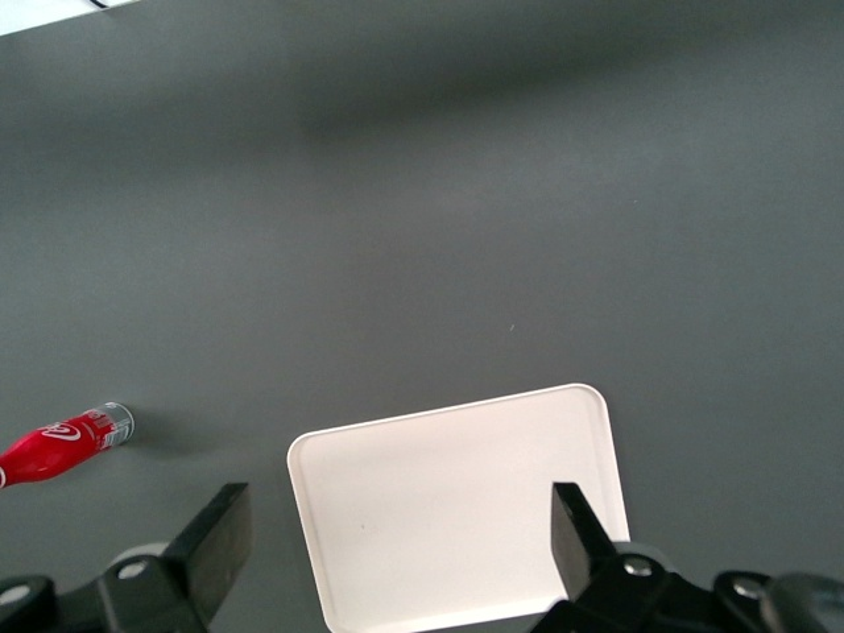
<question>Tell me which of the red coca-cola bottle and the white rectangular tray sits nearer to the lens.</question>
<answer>The red coca-cola bottle, it seems.</answer>
